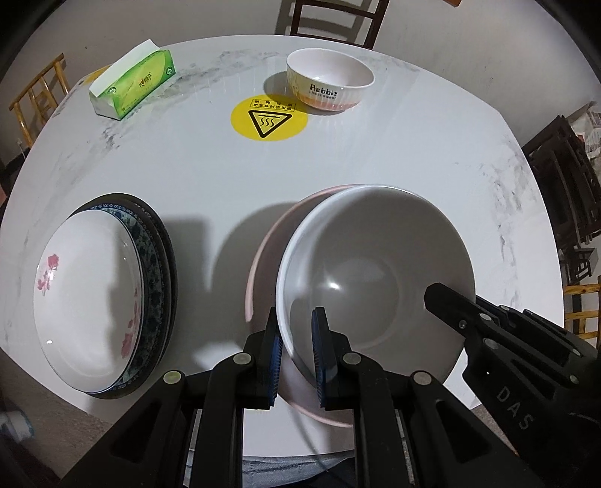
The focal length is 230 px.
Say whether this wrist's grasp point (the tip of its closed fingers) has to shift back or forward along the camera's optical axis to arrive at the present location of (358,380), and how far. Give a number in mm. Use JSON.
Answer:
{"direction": "back", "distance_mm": 64}

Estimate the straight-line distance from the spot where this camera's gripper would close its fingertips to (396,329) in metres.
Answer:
0.079

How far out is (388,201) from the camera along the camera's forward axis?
127 mm

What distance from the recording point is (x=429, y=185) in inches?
10.11

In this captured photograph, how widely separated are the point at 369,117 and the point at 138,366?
39.6 centimetres

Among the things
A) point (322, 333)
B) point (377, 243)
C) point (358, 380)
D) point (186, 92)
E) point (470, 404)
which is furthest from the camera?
point (186, 92)

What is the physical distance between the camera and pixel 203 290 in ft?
0.624

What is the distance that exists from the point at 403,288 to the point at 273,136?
0.699 feet

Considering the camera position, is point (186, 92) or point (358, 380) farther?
point (186, 92)

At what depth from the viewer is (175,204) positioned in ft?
0.680

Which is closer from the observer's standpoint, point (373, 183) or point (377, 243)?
point (377, 243)

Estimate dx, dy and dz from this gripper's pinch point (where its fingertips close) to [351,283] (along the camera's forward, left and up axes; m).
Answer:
(0.027, -0.036, 0.015)

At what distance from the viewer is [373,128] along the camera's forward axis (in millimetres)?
270

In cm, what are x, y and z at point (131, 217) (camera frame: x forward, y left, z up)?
(17.5, 15.8, 3.5)

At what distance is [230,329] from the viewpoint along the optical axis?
0.606ft

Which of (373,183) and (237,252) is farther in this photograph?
(373,183)

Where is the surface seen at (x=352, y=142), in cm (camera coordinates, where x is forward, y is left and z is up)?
(25.7, -6.6, 14.0)

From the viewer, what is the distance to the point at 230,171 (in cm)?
22.4

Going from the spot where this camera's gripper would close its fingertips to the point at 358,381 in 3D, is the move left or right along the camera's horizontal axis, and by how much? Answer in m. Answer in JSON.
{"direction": "right", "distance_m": 0.020}

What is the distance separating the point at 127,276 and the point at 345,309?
0.637 feet

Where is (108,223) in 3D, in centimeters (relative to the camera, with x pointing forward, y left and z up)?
(15.6, 17.4, 2.9)

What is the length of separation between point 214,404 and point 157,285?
0.147m

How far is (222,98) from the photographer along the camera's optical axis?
0.256 m

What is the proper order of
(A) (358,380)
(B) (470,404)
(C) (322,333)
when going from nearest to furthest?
(A) (358,380), (C) (322,333), (B) (470,404)

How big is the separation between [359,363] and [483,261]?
285mm

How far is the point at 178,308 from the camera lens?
0.183 metres

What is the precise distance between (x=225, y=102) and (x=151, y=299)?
0.262 m
